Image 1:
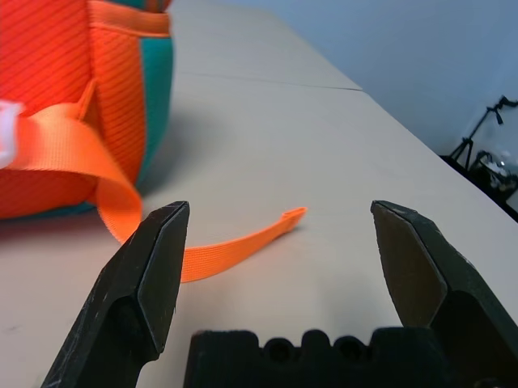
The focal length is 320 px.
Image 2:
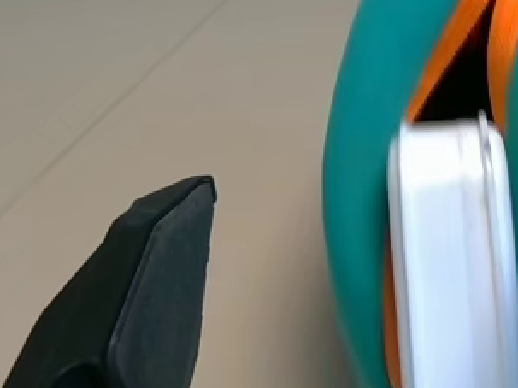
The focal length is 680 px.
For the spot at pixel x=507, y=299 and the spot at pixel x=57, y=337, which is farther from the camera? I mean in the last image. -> Between the spot at pixel x=507, y=299 and the spot at pixel x=57, y=337, the one lying at greater depth is the spot at pixel x=507, y=299.
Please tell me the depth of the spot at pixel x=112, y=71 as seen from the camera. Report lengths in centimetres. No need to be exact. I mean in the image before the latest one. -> Seen from the camera, the spot at pixel x=112, y=71 lies at a depth of 15cm.
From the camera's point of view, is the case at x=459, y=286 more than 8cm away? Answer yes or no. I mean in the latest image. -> yes
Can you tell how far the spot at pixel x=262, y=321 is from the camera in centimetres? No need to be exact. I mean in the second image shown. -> Along the camera's viewing axis, the spot at pixel x=262, y=321 is 39cm out.
